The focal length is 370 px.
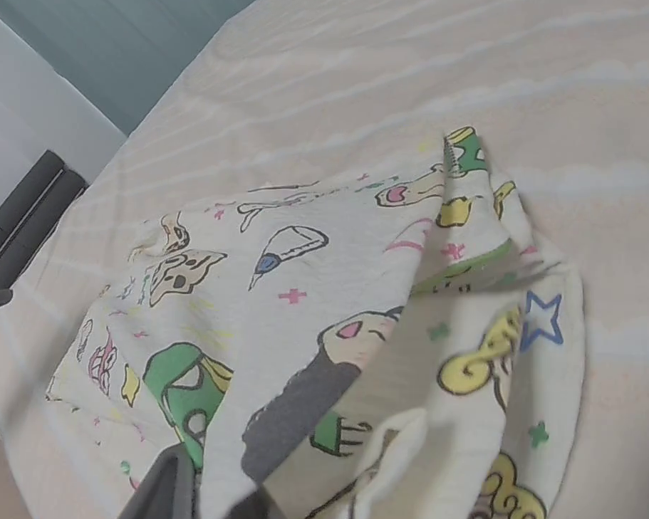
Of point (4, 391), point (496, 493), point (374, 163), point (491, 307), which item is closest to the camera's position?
point (496, 493)

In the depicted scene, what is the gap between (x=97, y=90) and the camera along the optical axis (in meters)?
1.865

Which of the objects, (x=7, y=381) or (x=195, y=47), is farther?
(x=195, y=47)

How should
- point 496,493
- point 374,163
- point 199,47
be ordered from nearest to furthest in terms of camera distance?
1. point 496,493
2. point 374,163
3. point 199,47

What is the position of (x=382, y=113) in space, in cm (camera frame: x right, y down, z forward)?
(5.0, -11.3, 29.0)

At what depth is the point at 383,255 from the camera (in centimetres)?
13.1

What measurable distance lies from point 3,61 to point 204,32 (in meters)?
1.329

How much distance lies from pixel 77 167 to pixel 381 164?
7.680 ft

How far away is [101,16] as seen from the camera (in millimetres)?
1442

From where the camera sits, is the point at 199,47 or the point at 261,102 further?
the point at 199,47

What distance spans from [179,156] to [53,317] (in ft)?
0.975

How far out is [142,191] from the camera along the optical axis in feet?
1.632

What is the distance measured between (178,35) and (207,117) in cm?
141.5

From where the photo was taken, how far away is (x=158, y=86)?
1.809 metres

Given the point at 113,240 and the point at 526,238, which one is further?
the point at 113,240

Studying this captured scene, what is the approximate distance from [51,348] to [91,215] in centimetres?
34.5

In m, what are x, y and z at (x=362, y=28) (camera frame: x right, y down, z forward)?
(0.063, -0.279, 0.425)

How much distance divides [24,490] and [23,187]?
212.4cm

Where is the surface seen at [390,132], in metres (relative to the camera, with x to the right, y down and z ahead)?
(0.050, -0.090, 0.268)

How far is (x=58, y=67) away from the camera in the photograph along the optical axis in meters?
1.722

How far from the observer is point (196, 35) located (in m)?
1.532

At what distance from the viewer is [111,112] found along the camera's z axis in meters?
2.009

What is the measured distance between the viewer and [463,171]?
0.180 m
